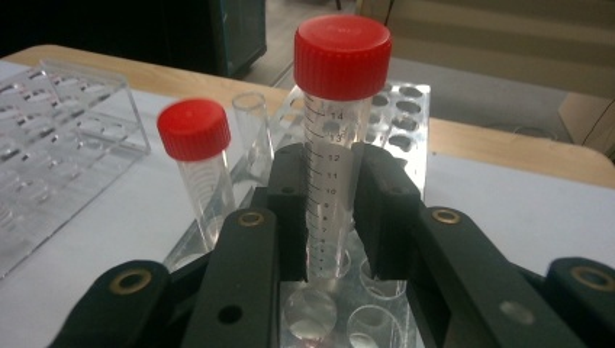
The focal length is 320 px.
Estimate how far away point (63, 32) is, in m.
1.141
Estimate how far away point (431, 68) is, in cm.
215.7
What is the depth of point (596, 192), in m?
0.283
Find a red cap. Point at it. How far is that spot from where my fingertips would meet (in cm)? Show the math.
Where the fingertips would meet: at (332, 192), depth ≈ 11.2 cm
Red cap: at (343, 41), depth ≈ 6.1 cm
Ahead = object depth - fingertip depth = 6.1 - 11.2 = -5.1 cm
Right of the fingertips ≈ -0.2 cm
Down from the fingertips ≈ -3.2 cm
Total distance = sqrt(ahead^2 + right^2 + down^2) = sqrt((-5.1)^2 + (-0.2)^2 + (-3.2)^2) = 6.0 cm
